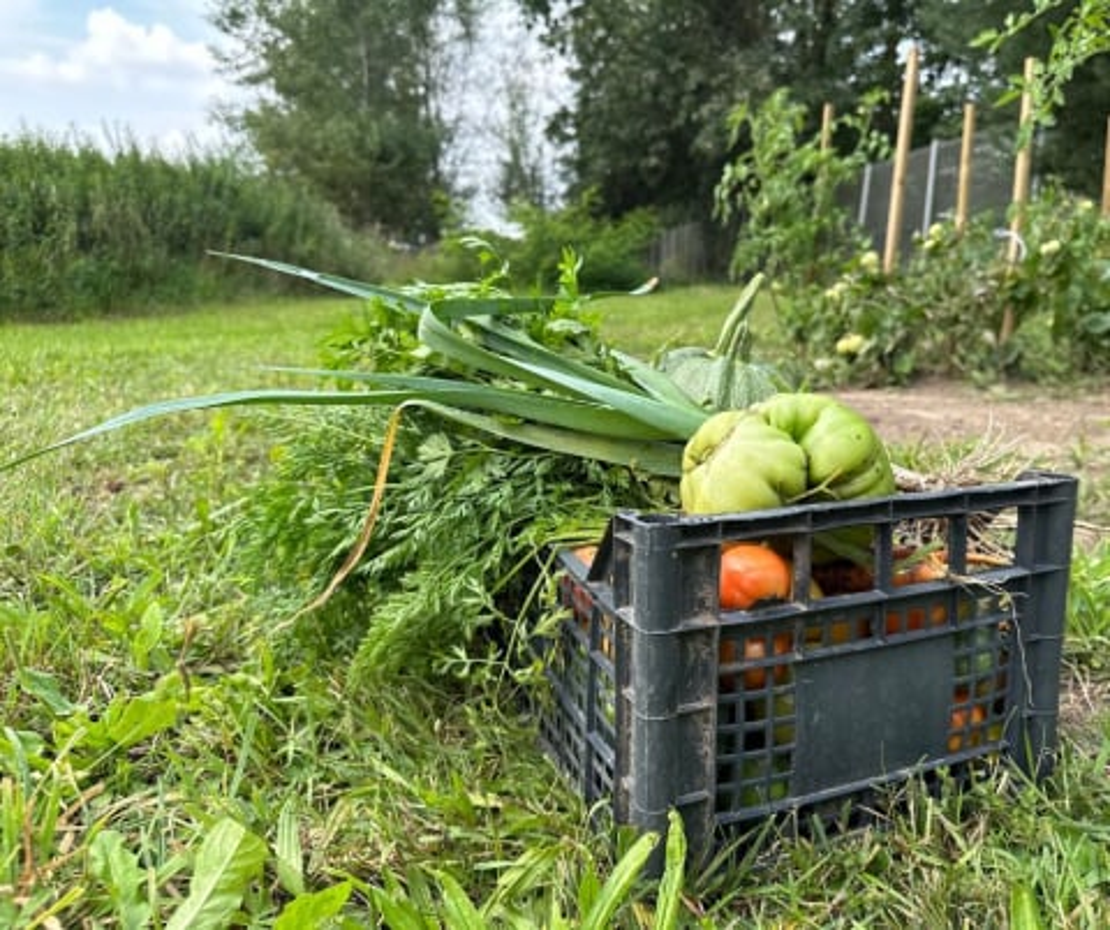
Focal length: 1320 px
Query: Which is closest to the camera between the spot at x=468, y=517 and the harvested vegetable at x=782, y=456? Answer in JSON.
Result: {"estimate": "harvested vegetable at x=782, y=456"}
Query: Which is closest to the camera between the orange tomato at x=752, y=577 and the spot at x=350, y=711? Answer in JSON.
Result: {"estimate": "orange tomato at x=752, y=577"}
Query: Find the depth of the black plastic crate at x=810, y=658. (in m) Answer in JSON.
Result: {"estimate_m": 0.894}
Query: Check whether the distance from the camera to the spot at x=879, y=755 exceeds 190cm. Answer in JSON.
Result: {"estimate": false}
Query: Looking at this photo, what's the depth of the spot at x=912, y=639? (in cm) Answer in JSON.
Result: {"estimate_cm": 92.6}
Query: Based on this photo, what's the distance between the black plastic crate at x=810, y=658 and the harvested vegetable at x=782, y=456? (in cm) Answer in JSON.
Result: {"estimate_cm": 14.0}
